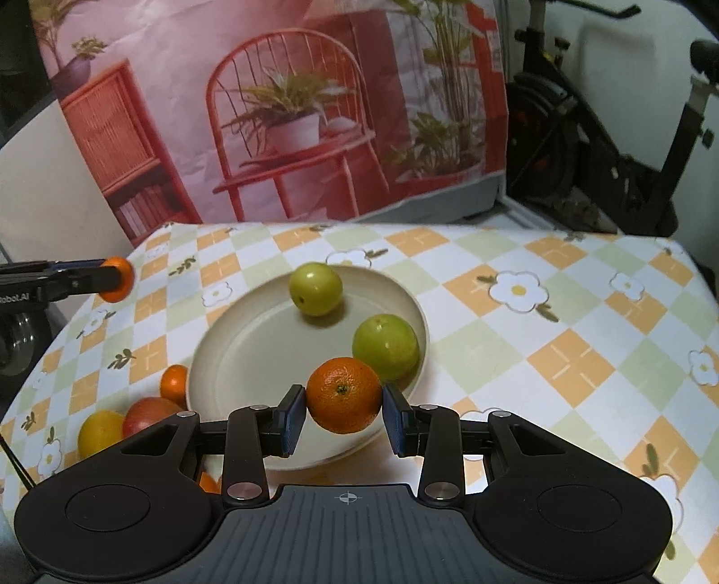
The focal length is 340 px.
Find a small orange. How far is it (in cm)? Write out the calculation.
Pixel: (343, 388)
Opposite edges: (343, 357), (343, 433)
Size in pixels = 433 - 357 = 76 px
True size: about 3.3 cm
Distance from the camera = focal length * true size / size in pixels = 340 * 3.3 / 76 = 14.8 cm
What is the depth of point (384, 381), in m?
0.222
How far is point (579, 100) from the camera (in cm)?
67.5
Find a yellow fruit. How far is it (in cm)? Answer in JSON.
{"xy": [101, 431], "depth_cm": 20.4}
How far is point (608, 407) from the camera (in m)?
0.176
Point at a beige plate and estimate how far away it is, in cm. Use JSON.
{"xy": [260, 347], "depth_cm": 29.2}
